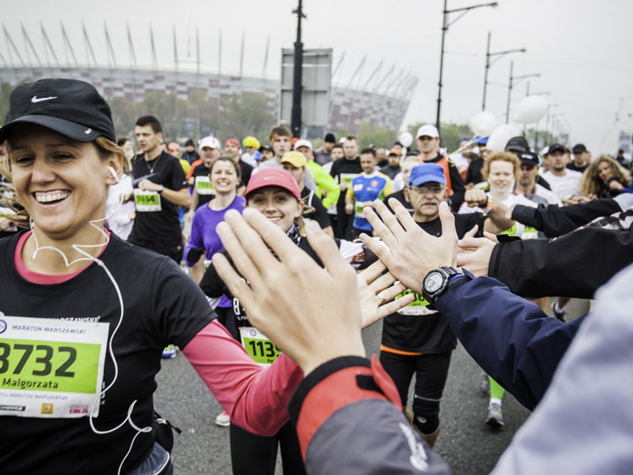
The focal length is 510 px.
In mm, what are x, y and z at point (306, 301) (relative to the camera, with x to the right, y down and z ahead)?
(-15, 98, 787)

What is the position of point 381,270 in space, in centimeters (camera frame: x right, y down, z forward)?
(20, 10, 158)

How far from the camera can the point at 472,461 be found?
12.5ft

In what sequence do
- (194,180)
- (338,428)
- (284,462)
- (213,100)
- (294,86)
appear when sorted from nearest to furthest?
(338,428), (284,462), (194,180), (294,86), (213,100)

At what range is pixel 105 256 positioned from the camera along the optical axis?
5.91 feet

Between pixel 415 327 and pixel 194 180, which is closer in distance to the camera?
pixel 415 327

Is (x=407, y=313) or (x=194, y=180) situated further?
(x=194, y=180)

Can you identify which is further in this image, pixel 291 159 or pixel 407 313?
pixel 291 159

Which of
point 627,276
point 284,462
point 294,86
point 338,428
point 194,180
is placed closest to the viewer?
point 627,276

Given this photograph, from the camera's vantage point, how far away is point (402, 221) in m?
1.58

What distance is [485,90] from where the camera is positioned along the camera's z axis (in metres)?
27.4

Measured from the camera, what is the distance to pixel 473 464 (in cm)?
377

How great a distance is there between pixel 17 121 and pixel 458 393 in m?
4.56

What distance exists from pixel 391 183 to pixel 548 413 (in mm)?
8341

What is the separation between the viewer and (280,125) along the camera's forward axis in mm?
10611

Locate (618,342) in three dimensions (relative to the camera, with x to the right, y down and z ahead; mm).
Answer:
(288, 100, 489)

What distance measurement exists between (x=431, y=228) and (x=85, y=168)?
8.99ft

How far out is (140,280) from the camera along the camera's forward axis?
1727 millimetres

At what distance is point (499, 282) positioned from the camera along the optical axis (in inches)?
58.3

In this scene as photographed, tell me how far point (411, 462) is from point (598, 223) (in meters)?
2.43

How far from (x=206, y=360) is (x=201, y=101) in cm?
7344

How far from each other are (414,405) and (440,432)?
2.24 feet

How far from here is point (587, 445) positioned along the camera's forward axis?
0.50m
